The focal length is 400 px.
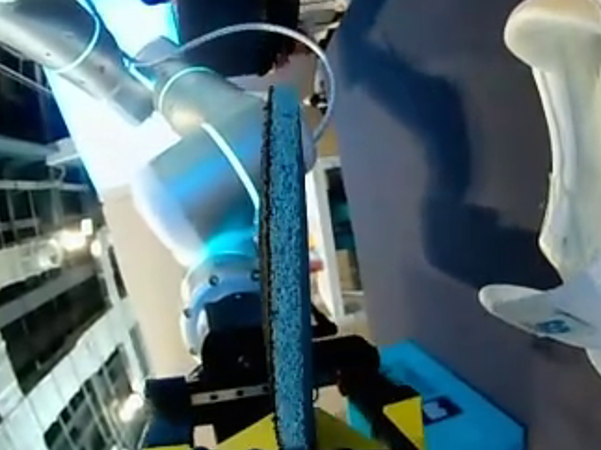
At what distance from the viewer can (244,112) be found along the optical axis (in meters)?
0.353

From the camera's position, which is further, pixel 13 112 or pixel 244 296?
pixel 13 112

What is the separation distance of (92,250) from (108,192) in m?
4.663

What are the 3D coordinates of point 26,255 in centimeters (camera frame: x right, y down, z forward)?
(-366.3, 32.9, 434.6)

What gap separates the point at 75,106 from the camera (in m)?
1.593

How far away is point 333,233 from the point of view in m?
1.838

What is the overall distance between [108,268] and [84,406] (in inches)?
99.34

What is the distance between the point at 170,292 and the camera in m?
2.364

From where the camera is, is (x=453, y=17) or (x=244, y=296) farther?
(x=453, y=17)

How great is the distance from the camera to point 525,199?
0.322 meters

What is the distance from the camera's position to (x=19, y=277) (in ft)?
13.419

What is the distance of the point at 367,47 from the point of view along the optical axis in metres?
0.635

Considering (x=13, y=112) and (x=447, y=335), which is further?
(x=13, y=112)

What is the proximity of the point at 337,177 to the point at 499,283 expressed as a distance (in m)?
1.465

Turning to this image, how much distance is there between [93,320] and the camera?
18.477ft

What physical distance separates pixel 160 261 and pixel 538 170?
229.5cm

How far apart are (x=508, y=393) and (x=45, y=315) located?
220.69 inches

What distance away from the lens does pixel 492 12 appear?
297mm

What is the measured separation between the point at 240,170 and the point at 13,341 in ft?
16.532

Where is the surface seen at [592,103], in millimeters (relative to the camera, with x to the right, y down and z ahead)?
(162, -73, 168)

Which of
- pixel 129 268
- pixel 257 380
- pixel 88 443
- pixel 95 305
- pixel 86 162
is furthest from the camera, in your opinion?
pixel 95 305

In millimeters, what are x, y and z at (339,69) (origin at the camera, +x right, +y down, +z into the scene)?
(85, -346, 824)

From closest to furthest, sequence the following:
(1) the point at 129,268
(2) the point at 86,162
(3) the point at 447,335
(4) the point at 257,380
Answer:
(4) the point at 257,380, (3) the point at 447,335, (2) the point at 86,162, (1) the point at 129,268
